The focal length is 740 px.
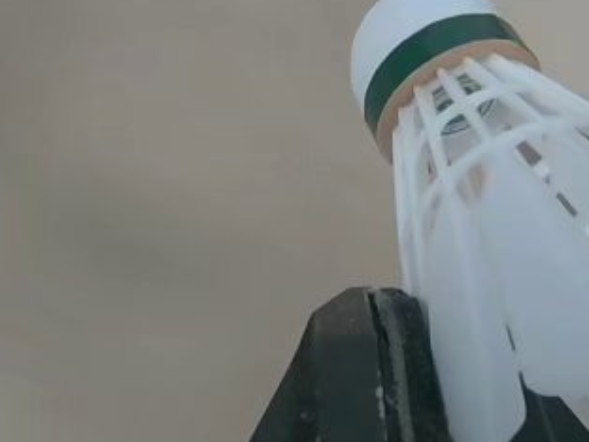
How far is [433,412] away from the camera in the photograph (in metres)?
0.064

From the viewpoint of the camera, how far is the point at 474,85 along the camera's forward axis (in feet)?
0.324

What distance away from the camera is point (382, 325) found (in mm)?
73

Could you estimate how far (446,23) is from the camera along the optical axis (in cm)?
10.2

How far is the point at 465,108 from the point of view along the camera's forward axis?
0.309 ft

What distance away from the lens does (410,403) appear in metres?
0.064

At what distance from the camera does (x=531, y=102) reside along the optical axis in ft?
0.312

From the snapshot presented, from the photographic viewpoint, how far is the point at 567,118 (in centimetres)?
9.3

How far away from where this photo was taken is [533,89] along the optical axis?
0.315 feet
